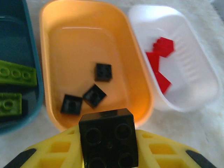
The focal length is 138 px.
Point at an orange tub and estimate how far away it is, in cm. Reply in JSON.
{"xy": [52, 21], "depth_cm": 25.9}
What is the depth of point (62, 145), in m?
0.071
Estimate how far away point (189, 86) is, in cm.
34.0
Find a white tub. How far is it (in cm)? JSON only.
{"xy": [196, 45], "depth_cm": 31.8}
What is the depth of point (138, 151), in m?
0.069
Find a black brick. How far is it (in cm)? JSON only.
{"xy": [106, 129], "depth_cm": 7.7}
